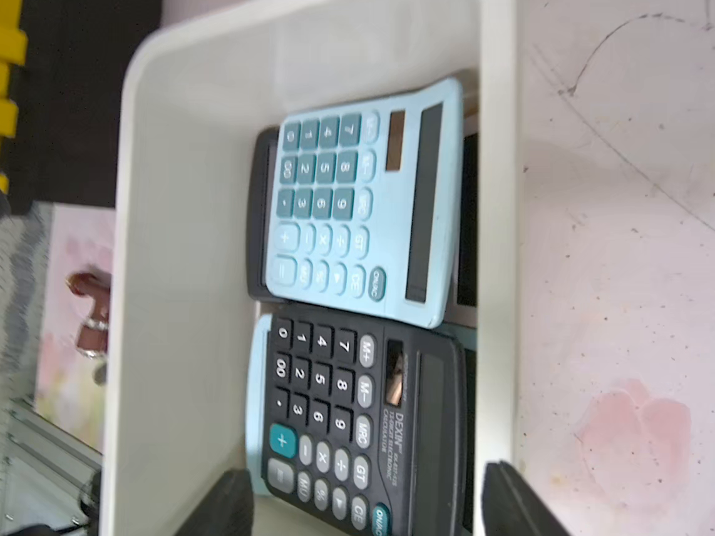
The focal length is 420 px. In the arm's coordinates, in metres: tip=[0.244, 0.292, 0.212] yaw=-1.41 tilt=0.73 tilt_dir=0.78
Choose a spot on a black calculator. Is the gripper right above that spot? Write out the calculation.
Black calculator: at (354, 434)
Spot straight below the gripper: (510, 365)
Error right in the image: about -0.076 m
Error up in the image: about -0.033 m
Image right, in the arm's axes = (cos(yaw), sin(yaw)) = (cos(-1.41), sin(-1.41)) = (0.160, -0.987)
Image up, in the arm's axes = (-sin(yaw), cos(yaw)) = (0.987, 0.160)
Move = error right * image right + error up * image up = -0.076 * (0.160, -0.987) + (-0.033) * (0.987, 0.160) = (-0.045, 0.070) m
Target = tip + move = (0.244, 0.292) + (-0.045, 0.070) = (0.199, 0.362) m
Distance to move = sqrt((-0.045)^2 + 0.070^2) = 0.083 m
Lined up (within 0.02 m)? 0.083 >= 0.02, so no
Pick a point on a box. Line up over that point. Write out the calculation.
Box: at (179, 208)
Spot straight below the gripper: (510, 365)
Error right in the image: about -0.176 m
Error up in the image: about 0.091 m
Image right, in the arm's axes = (cos(yaw), sin(yaw)) = (cos(-1.41), sin(-1.41)) = (0.160, -0.987)
Image up, in the arm's axes = (-sin(yaw), cos(yaw)) = (0.987, 0.160)
Move = error right * image right + error up * image up = -0.176 * (0.160, -0.987) + 0.091 * (0.987, 0.160) = (0.062, 0.188) m
Target = tip + move = (0.244, 0.292) + (0.062, 0.188) = (0.306, 0.480) m
Distance to move = sqrt(0.062^2 + 0.188^2) = 0.198 m
Lined up before the move (within 0.02 m)? 0.198 >= 0.02, so no
